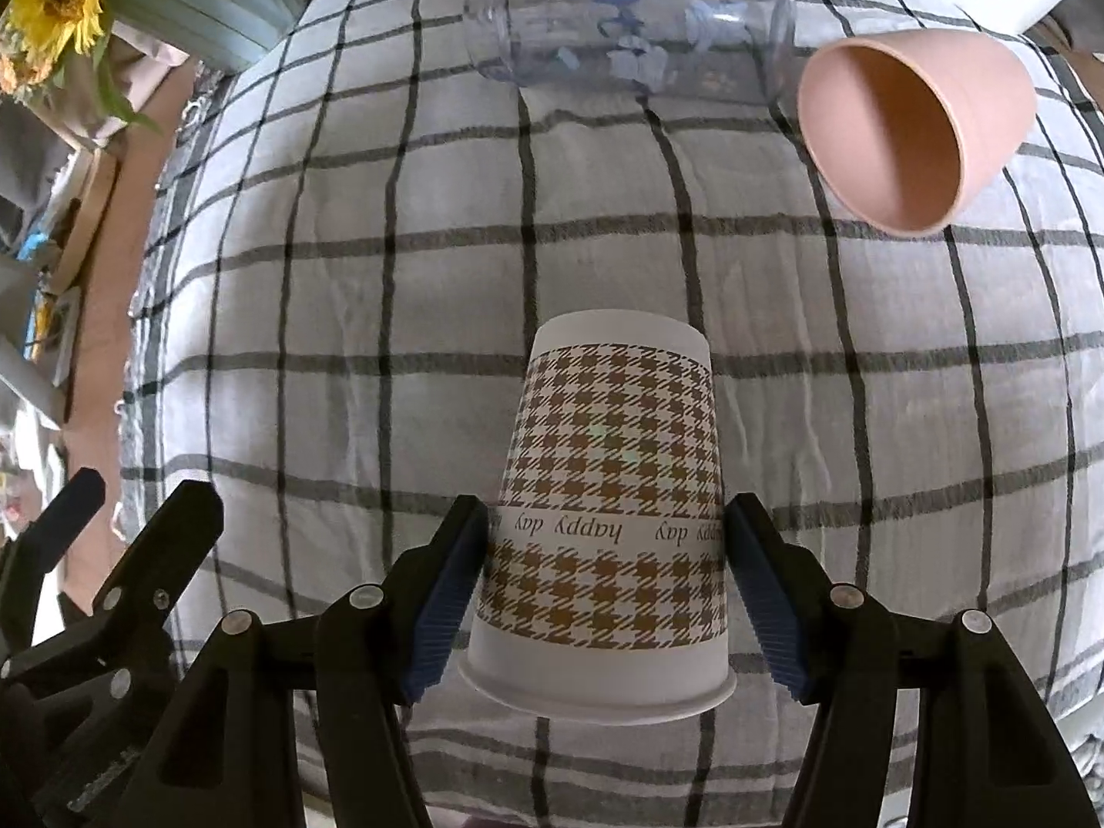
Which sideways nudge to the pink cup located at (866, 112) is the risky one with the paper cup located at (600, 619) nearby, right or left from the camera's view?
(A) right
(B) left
B
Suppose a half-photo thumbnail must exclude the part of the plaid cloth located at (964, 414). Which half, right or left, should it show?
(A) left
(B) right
A
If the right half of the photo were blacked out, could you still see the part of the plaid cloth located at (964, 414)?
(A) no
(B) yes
A
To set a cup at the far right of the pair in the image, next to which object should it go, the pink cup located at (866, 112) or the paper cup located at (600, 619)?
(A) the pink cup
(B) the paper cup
A
